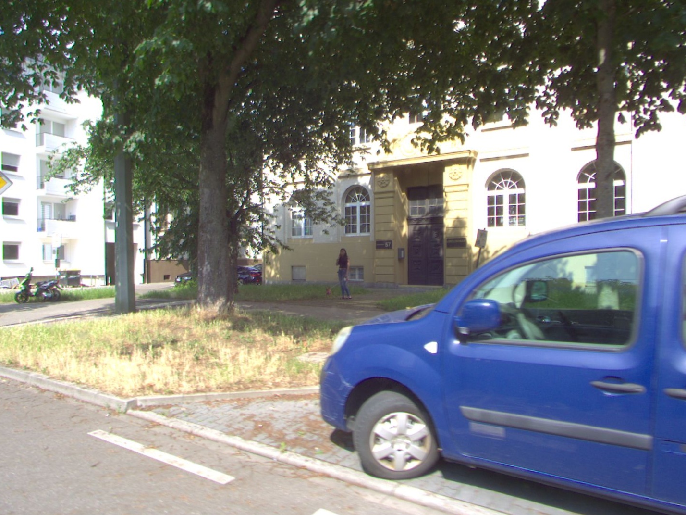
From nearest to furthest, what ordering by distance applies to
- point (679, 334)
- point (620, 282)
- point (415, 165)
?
point (679, 334), point (620, 282), point (415, 165)

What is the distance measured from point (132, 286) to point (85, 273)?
2457 cm

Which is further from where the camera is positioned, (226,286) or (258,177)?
(258,177)

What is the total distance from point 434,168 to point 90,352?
16.6m

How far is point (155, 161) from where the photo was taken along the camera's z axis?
16926mm

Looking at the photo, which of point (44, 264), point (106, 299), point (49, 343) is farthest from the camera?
point (44, 264)

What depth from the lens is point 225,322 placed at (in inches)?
369

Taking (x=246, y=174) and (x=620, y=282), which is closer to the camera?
(x=620, y=282)

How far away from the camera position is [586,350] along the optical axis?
4.00m

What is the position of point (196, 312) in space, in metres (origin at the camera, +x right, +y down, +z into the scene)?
(-3.11, 1.12, 9.79)

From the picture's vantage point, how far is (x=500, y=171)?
63.7ft

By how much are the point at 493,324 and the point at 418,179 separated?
18.8m

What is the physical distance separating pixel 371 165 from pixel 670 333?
19232 mm

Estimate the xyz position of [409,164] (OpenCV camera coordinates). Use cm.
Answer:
(278, -380, 2026)

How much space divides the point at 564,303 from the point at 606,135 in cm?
452

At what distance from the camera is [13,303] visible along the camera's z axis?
55.6 feet

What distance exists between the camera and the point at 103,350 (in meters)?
6.88

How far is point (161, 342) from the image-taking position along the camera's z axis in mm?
7741

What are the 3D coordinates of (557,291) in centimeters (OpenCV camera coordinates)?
(123, 19, 279)

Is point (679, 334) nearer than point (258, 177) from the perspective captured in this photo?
Yes

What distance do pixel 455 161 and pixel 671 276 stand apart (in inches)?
695

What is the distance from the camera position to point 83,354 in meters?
6.79

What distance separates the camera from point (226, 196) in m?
10.2
